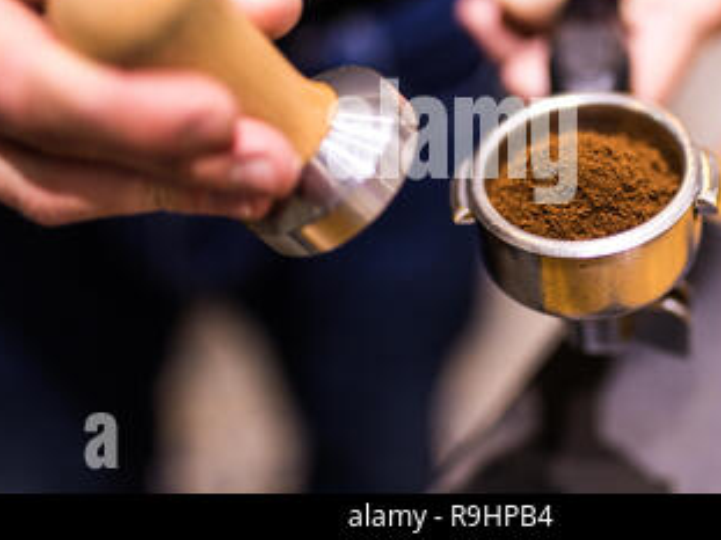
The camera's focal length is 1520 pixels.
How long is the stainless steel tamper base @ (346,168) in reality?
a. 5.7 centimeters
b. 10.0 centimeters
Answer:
a.
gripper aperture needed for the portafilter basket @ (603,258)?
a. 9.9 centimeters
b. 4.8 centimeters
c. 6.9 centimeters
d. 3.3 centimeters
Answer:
c.
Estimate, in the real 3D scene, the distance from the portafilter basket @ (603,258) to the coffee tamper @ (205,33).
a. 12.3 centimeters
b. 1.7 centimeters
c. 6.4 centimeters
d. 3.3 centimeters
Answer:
a.
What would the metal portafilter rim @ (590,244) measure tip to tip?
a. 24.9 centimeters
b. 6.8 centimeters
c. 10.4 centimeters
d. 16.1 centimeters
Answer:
b.
